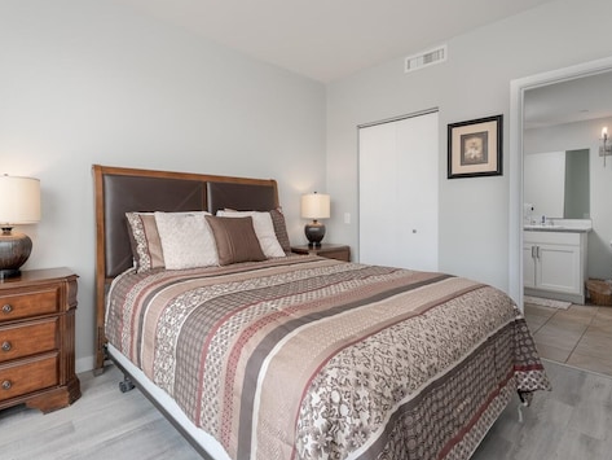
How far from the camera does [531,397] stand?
1.94 m

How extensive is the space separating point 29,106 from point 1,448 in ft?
6.69

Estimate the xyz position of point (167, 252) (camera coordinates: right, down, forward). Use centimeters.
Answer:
(-96, 15, 235)

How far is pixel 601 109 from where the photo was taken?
4405 millimetres

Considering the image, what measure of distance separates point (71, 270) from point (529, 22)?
4.01 meters

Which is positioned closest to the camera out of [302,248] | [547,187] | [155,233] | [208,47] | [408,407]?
[408,407]

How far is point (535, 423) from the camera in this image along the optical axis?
194 cm

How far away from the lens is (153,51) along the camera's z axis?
2817mm

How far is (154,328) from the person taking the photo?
5.47ft

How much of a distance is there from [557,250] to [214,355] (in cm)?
486

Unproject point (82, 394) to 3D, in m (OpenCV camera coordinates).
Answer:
(-1.44, 1.05, 2.20)

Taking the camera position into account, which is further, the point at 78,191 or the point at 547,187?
the point at 547,187

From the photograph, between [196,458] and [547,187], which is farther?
[547,187]

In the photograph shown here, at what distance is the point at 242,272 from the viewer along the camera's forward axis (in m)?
2.19

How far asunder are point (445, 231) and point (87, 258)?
3.10 meters

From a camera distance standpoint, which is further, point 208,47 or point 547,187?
point 547,187

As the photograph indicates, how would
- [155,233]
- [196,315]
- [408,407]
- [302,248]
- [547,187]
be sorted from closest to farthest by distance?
[408,407] < [196,315] < [155,233] < [302,248] < [547,187]

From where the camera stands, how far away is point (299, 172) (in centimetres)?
406

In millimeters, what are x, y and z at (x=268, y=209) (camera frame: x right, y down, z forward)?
(-396, -222, 3565)

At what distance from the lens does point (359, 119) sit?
4.00m

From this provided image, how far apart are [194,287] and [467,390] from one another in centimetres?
133

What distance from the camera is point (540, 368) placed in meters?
1.87

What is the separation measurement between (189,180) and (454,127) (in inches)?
97.3
